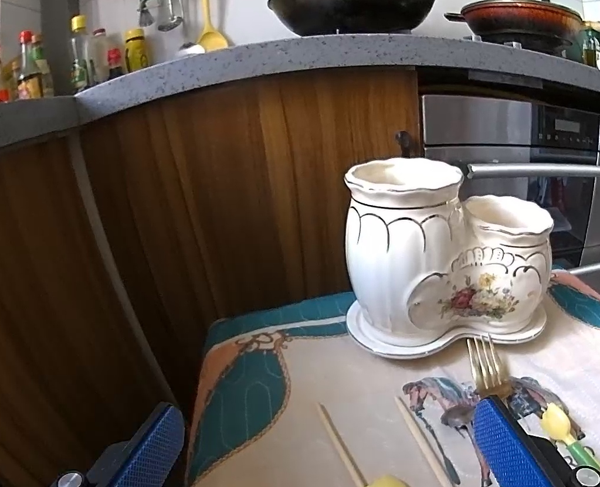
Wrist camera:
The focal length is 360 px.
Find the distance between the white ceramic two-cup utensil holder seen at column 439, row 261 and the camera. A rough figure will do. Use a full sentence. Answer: The distance from the camera to the white ceramic two-cup utensil holder seen at column 439, row 261 comes out to 9 inches.
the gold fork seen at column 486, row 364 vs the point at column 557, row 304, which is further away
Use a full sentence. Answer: Seen from the camera, of the gold fork seen at column 486, row 364 and the point at column 557, row 304 the further one is the point at column 557, row 304.
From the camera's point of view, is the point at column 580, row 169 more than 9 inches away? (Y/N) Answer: Y.
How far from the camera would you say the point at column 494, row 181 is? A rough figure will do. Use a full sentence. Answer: In this image, the depth of the point at column 494, row 181 is roughly 20 inches.
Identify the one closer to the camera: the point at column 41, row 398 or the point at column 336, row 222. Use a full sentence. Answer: The point at column 41, row 398 and the point at column 336, row 222 differ in depth, and the closer of them is the point at column 41, row 398.
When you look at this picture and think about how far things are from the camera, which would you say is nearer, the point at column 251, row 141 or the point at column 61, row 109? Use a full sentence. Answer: In this photo, of the point at column 251, row 141 and the point at column 61, row 109, the one closer to the camera is the point at column 61, row 109.
